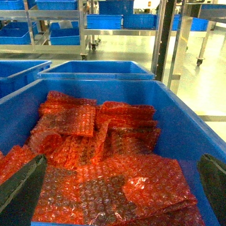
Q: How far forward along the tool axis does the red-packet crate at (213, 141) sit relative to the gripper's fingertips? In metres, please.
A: 0.098 metres more.
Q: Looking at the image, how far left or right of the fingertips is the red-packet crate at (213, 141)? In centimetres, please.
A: Approximately 11.6 centimetres right.
